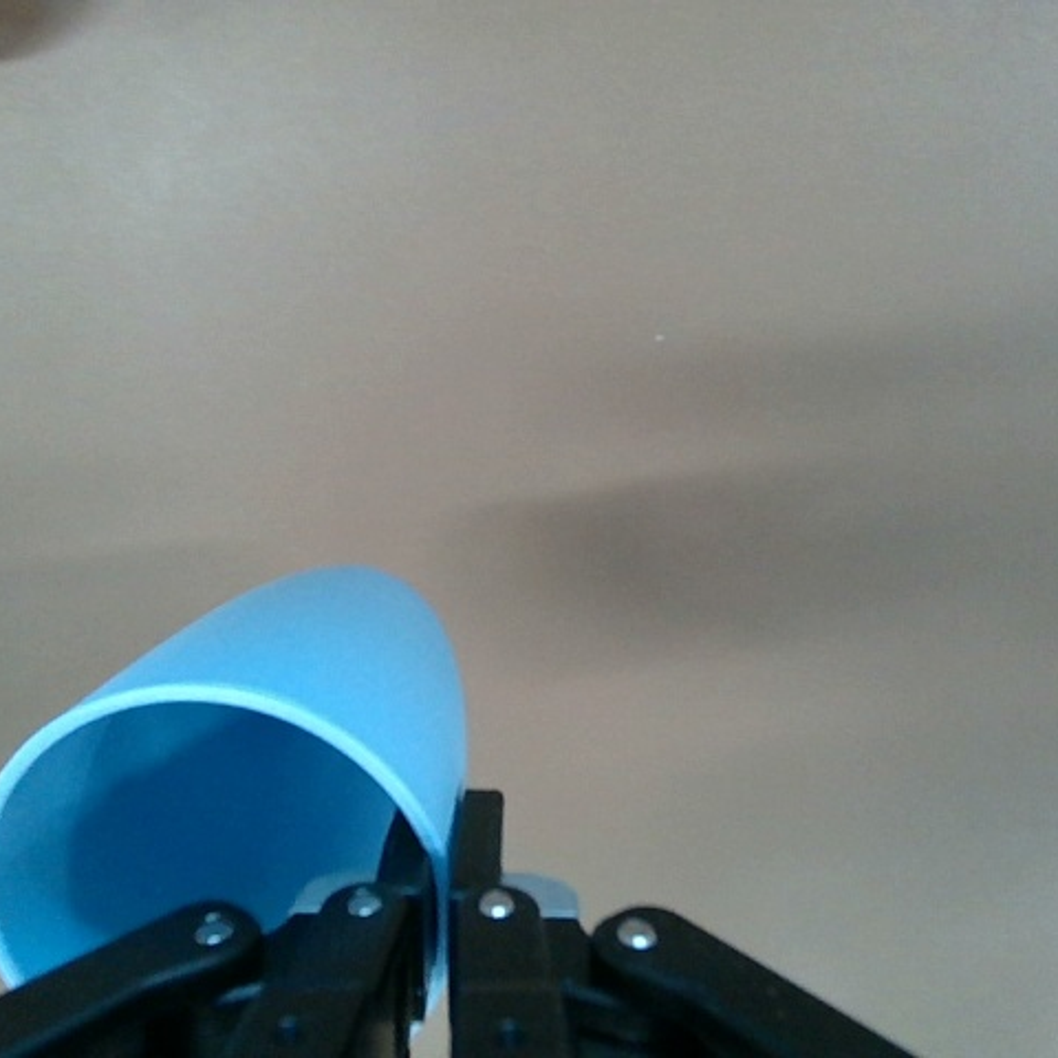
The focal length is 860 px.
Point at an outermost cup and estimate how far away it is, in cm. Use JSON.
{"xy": [239, 770], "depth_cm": 20.7}
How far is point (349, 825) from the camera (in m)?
0.211
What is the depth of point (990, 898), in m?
0.454
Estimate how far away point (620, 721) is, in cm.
41.8
